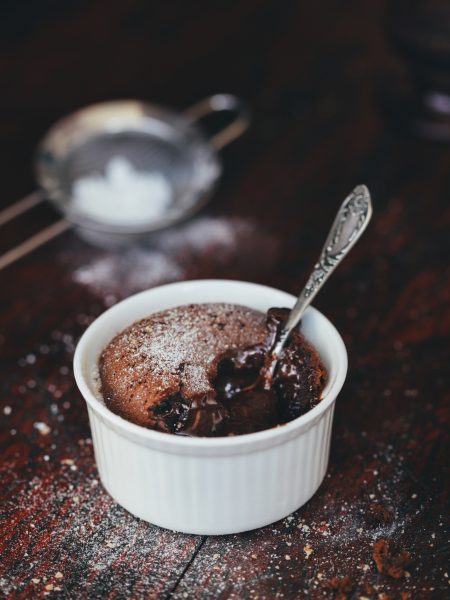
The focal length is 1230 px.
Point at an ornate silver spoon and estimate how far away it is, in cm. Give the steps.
Location: (327, 261)
Edge pixels: (265, 377), (367, 189)
Size in the image = √((367 − 265)² + (377 − 189)²) = 214 px
Actual size ≈ 7.3 cm
Depth = focal length × actual size / size in the image = 1230 × 7.3 / 214 = 42.0 cm
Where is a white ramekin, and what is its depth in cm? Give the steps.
Location: (210, 462)
Edge pixels: (74, 368), (320, 482)
Size in the image = √((320 − 74)² + (482 − 368)²) = 271 px
Actual size ≈ 8.7 cm
Depth = focal length × actual size / size in the image = 1230 × 8.7 / 271 = 39.5 cm
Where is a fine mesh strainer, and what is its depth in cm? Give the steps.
Location: (141, 152)
Edge pixels: (37, 180), (247, 126)
Size in the image = √((247 − 37)² + (180 − 126)²) = 217 px
Actual size ≈ 10.6 cm
Depth = focal length × actual size / size in the image = 1230 × 10.6 / 217 = 60.1 cm
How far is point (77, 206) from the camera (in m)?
0.558
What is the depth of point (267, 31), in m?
0.761
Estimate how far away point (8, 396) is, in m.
0.464
